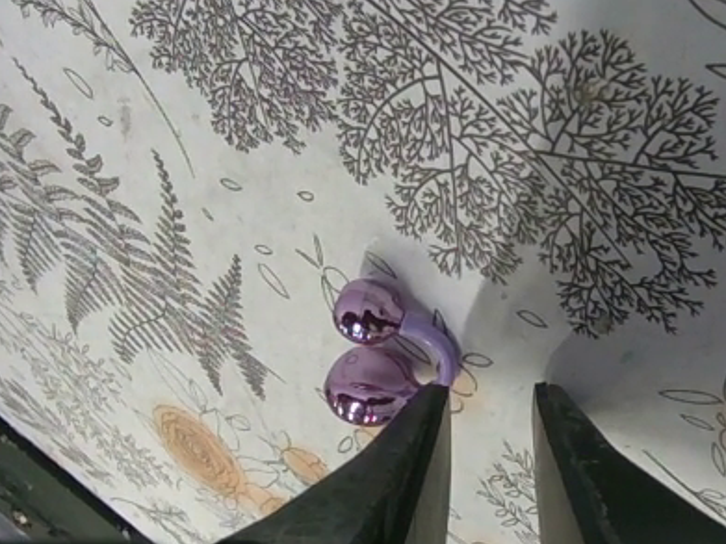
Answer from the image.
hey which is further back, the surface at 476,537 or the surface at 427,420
The surface at 476,537 is deeper.
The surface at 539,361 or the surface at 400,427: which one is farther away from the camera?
Probably the surface at 539,361.
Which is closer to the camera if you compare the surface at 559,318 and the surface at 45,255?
It looks like the surface at 559,318 is nearer.
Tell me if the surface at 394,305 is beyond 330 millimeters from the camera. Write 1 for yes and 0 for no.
0
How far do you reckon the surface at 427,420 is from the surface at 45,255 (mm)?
Looks like 171 millimeters.
